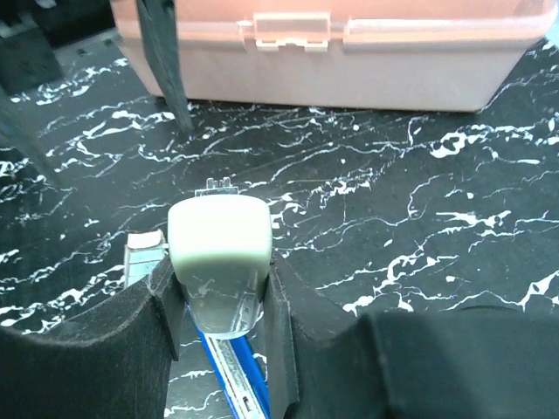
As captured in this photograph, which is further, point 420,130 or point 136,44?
point 420,130

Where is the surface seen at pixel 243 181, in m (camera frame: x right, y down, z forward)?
(-0.040, -0.031, 0.412)

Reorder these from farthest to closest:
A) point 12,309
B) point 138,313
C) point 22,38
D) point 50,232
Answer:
point 50,232 → point 12,309 → point 22,38 → point 138,313

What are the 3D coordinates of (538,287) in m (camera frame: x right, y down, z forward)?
(0.215, 0.065, 0.334)

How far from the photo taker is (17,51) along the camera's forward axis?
0.687ft

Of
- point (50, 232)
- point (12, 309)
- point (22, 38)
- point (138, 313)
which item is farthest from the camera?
point (50, 232)

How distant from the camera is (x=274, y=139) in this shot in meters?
0.437

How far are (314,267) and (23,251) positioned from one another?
1.036 ft

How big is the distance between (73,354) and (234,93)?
1.459 feet

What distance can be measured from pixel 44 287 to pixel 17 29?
26.3 cm

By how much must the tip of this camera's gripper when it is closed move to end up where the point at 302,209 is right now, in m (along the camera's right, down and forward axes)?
(0.044, -0.020, 0.242)

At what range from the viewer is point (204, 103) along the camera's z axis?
47.6 centimetres

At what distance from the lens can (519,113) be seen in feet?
1.402

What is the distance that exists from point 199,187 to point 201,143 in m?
0.062

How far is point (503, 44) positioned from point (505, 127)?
10.9 cm

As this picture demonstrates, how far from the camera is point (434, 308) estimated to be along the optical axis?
0.332 metres

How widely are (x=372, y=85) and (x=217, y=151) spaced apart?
7.12 inches

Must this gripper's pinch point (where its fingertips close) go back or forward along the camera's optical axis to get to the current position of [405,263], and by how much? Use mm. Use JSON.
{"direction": "forward", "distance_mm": 206}

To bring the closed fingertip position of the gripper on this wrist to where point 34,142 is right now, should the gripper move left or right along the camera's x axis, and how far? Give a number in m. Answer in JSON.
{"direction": "left", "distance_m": 0.125}

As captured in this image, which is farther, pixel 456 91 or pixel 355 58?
pixel 456 91

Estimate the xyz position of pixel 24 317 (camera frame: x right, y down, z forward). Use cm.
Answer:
(-25.4, 10.8, 35.2)

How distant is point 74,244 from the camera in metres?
0.389

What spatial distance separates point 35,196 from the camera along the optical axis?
0.425 metres

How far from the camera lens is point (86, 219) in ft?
1.324

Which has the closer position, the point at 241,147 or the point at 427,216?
the point at 427,216

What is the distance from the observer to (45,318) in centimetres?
35.1

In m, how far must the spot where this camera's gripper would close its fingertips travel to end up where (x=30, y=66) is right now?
0.187
